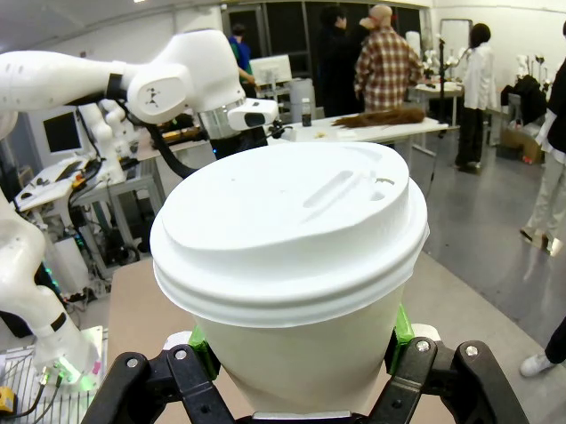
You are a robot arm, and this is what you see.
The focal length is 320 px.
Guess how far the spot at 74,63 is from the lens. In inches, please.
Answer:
14.8 in
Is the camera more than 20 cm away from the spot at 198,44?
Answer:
Yep
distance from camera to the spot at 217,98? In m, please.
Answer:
0.463 m
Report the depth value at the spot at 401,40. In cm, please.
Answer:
208.8 cm
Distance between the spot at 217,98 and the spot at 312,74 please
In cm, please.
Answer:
568.0 cm
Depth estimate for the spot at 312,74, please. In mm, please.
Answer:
5588 mm
